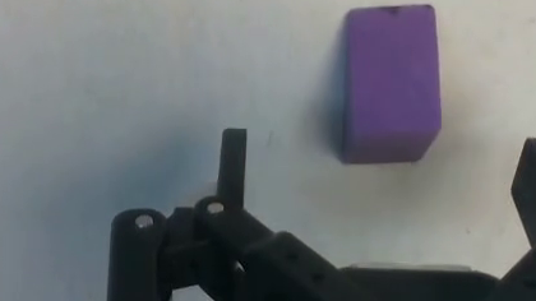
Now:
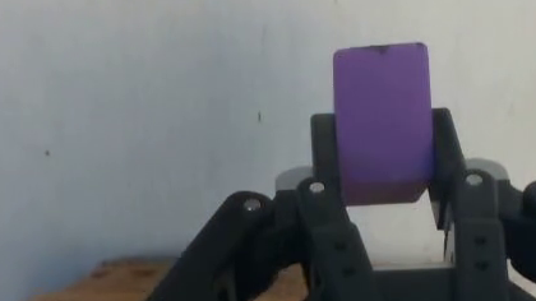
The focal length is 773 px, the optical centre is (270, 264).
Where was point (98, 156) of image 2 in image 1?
[49, 280]
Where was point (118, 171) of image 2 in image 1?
[73, 297]
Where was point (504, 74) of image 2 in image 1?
out of view
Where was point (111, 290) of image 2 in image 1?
out of view
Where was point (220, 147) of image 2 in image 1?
hidden
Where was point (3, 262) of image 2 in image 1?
out of view
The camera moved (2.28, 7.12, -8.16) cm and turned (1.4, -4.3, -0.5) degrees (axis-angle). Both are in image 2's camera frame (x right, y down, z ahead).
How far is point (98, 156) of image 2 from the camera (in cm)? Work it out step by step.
Match in image 1: (49, 280)
Lens distortion: small
Corrected for the turn = (49, 280) rotated by (-1.4, 4.3, 0.5) degrees = (110, 297)
Parallax in y = 297 - 156 = 141 px
Pixels from centre = 297 - 264 = 33 px
Depth = (focal length · move down - pixels from centre · move ahead) / parallax = (773 · 7.12 - 33 · (-8.16)) / 141 = (5503.76 - (-269.28)) / 141 = 5773.04 / 141 = 40.9 cm
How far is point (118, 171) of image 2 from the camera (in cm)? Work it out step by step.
Match in image 1: (73, 297)
Lens distortion: small
Corrected for the turn = (73, 297) rotated by (-1.4, 4.3, 0.5) degrees = (133, 314)
Parallax in y = 314 - 171 = 143 px
Pixels from centre = 314 - 264 = 50 px
Depth = (focal length · move down - pixels from centre · move ahead) / parallax = (773 · 7.12 - 50 · (-8.16)) / 143 = (5503.76 - (-408)) / 143 = 5911.76 / 143 = 41.3 cm
